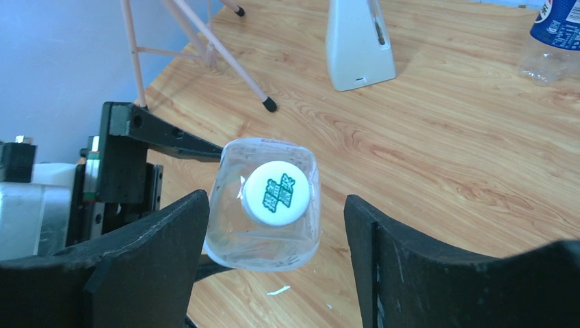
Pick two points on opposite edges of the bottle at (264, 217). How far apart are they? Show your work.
Physical size ≈ 7.7 cm
Edge pixels: (258, 271), (273, 139)
Size in the image = √((273 - 258)² + (271 - 139)²) = 133 px
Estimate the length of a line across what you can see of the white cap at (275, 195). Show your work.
Physical size ≈ 3.0 cm
Edge pixels: (275, 160), (275, 225)
Size in the image = 225 - 160 = 65 px
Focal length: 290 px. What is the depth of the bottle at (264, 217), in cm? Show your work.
Depth = focal length × physical size / size in the image = 290 × 7.7 / 133 = 16.8 cm
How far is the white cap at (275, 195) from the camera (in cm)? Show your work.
Depth = focal length × physical size / size in the image = 290 × 3.0 / 65 = 13.4 cm
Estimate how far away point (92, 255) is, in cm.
6.8
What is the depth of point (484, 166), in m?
0.390
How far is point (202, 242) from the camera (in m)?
0.138
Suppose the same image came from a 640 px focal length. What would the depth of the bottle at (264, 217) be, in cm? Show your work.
Depth = focal length × physical size / size in the image = 640 × 7.7 / 133 = 37.1 cm
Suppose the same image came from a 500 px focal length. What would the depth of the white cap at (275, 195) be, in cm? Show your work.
Depth = focal length × physical size / size in the image = 500 × 3.0 / 65 = 23.1 cm
